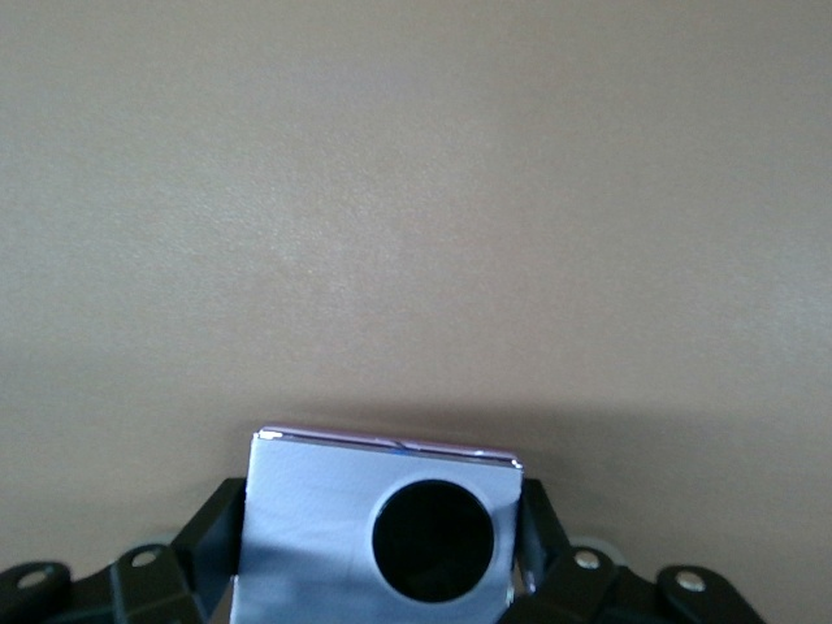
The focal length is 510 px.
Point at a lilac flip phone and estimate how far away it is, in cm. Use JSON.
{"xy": [380, 533], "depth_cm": 12.9}
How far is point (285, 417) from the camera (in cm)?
15.3
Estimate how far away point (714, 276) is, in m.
0.160
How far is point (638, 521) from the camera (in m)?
0.155
